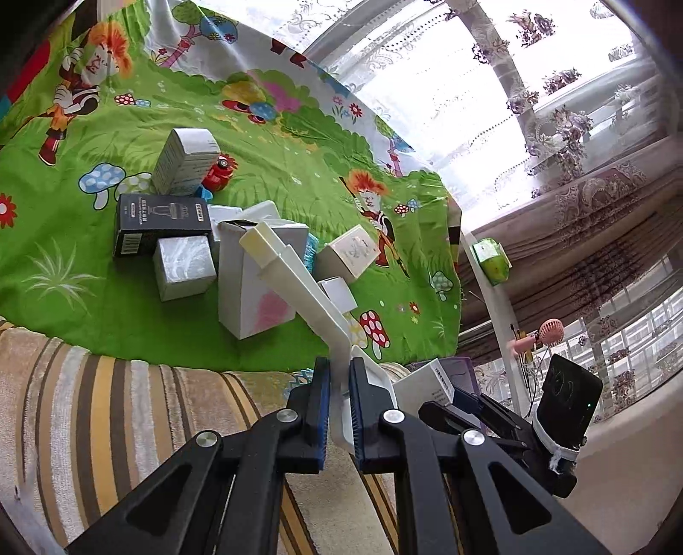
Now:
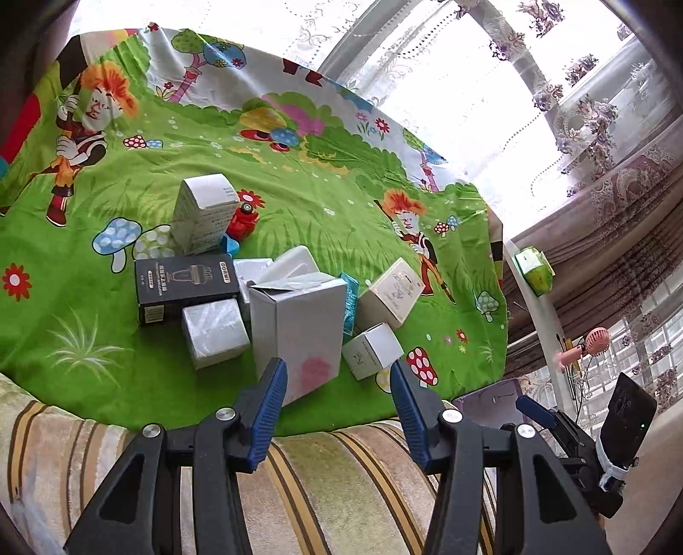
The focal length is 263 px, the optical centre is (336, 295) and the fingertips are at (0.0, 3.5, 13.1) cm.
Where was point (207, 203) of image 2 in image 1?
[193, 149]
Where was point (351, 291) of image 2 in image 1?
[311, 246]
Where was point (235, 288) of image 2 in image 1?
[207, 226]
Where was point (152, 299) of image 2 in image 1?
[132, 226]
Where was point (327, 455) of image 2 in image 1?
[283, 387]
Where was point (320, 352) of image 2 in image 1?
[279, 291]
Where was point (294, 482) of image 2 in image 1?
[251, 405]
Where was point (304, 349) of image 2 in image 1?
[265, 284]
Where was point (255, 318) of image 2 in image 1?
[224, 252]
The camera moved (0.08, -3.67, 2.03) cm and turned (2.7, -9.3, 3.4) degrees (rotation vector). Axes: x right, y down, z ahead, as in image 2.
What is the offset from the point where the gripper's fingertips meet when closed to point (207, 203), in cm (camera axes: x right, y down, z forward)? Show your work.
Match in image 1: (193, 149)
Lens distortion: too large to triangulate
Estimated depth ≈ 17.6 cm
Right of the camera ≈ -9.9 cm
Down from the camera ≈ -7.1 cm
Offset = (right, down, depth) − fingertips = (-9.9, -7.1, 17.6) − (0.0, 3.5, 13.1) = (-9.9, -10.6, 4.5) cm
Between the fingers? no
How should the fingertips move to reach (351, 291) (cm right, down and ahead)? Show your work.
Match in image 1: (311, 246)
Lens distortion: small
Without the rotation = (311, 246) rotated by (-2.7, 9.3, -3.4) degrees = (351, 259)
Disparity in y = 259 − 291 = -32 px
Pixels from centre = 259 − 295 = -36 px
Depth = (focal length × move down − pixels from centre × move ahead) ÷ disparity = (263 × (-3.67) − (-36) × 2.03) ÷ (-32) = (-965.21 − (-73.08)) ÷ (-32) = -892.13 ÷ (-32) = 27.9 cm
Right of the camera = (x − centre x) × depth ÷ focal length = (351 − 336) × 27.9 ÷ 263 = 1.6 cm
Down from the camera = (y − centre y) × depth ÷ focal length = (291 − 295) × 27.9 ÷ 263 = -0.4 cm
Offset = (right, down, depth) − fingertips = (1.6, -0.4, 27.9) − (0.0, 3.5, 13.1) = (1.6, -3.9, 14.8) cm
Between the fingers? no
